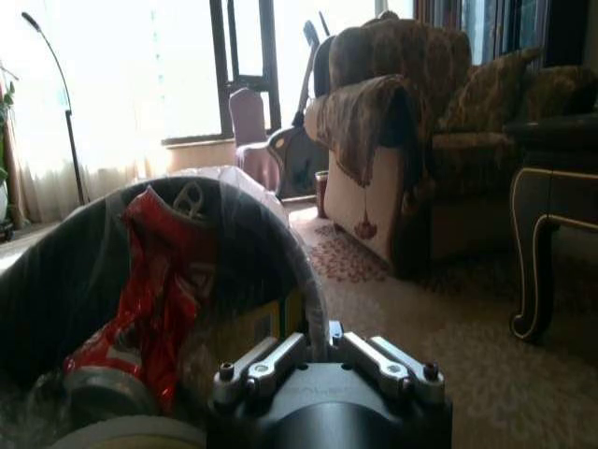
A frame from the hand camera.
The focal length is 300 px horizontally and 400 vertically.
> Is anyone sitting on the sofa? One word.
No
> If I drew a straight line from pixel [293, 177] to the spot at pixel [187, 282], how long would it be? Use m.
2.74 metres
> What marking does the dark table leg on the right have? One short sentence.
It has a thin gold line running along its edges.
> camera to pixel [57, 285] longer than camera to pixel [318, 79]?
no
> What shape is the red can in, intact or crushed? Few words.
Crushed and crumpled
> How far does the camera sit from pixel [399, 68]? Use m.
1.82 metres
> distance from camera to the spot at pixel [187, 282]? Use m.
0.24 metres
